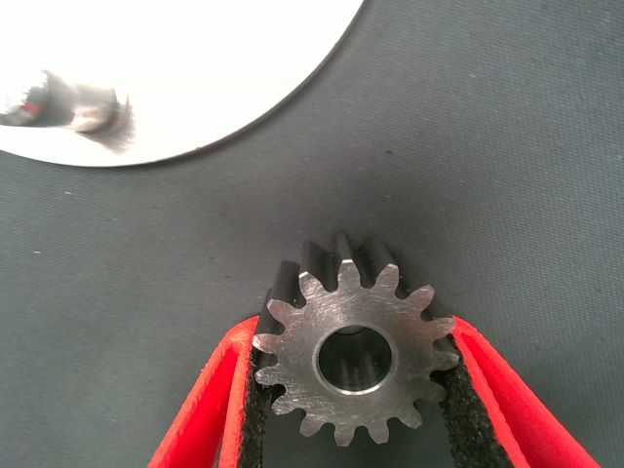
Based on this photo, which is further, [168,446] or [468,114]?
[468,114]

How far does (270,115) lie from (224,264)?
0.04 meters

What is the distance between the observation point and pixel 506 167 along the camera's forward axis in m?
0.09

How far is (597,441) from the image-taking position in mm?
108

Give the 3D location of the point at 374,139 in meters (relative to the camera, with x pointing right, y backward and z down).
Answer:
(0.014, -0.090, -0.024)

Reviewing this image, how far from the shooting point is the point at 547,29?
0.278 ft

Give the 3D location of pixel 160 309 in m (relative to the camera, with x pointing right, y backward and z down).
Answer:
(-0.042, -0.101, 0.019)

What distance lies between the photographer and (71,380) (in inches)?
4.21

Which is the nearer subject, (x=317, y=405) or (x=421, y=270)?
(x=317, y=405)

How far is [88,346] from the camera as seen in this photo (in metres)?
0.10

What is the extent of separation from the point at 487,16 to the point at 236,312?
94 mm

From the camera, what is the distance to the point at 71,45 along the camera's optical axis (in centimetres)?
8.1

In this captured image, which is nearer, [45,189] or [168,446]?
[168,446]

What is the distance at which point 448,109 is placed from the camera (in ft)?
0.29

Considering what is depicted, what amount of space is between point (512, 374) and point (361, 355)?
30 millimetres

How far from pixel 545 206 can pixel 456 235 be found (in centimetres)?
2.3

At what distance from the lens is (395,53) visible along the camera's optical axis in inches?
3.38

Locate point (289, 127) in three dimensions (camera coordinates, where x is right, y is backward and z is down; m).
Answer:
(-0.006, -0.089, -0.027)

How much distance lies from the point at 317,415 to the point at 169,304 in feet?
0.16

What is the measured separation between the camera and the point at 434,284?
0.324 ft
